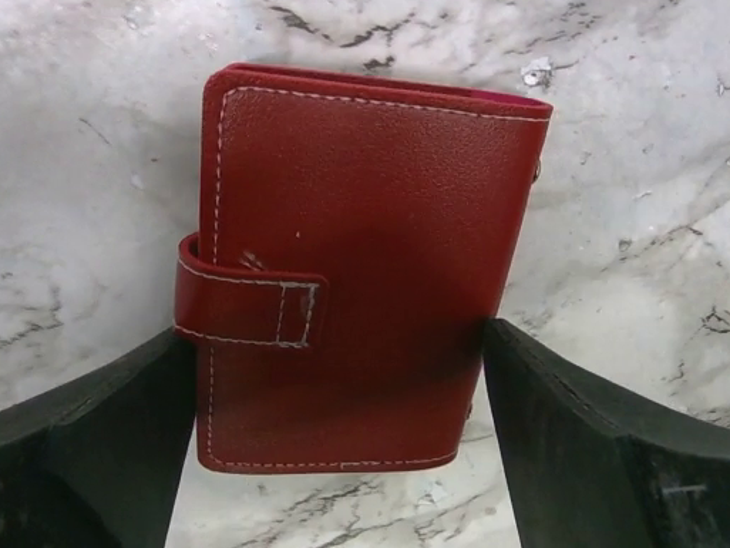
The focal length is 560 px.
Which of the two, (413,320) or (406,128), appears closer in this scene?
(406,128)

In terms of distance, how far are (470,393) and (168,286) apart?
8.6cm

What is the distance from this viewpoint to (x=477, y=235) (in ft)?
0.428

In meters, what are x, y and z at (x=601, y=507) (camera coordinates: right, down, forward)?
(0.031, 0.031, 0.073)

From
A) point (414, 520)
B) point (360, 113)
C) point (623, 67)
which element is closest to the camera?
point (360, 113)

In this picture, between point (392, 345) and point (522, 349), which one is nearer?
point (522, 349)

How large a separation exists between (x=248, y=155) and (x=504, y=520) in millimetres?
164

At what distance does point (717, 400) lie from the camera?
18.9 centimetres

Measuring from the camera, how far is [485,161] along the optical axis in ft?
0.400

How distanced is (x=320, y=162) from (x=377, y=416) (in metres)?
0.071

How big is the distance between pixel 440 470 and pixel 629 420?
118 mm

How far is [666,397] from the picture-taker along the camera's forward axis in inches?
7.29

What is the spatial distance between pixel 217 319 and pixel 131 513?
4.4cm

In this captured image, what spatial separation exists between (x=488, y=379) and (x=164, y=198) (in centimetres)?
9.1

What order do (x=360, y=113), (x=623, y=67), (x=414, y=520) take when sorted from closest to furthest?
(x=360, y=113) < (x=623, y=67) < (x=414, y=520)

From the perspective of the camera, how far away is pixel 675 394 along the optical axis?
0.185m

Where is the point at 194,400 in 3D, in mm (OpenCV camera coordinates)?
(-41, 30, 134)

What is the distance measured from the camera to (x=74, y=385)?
10.1 cm

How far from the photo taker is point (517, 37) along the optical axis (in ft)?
0.419

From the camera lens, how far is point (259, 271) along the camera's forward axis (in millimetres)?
125

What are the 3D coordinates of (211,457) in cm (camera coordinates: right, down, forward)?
(-4.1, 4.8, 14.8)

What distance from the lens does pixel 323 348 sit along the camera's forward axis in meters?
0.137
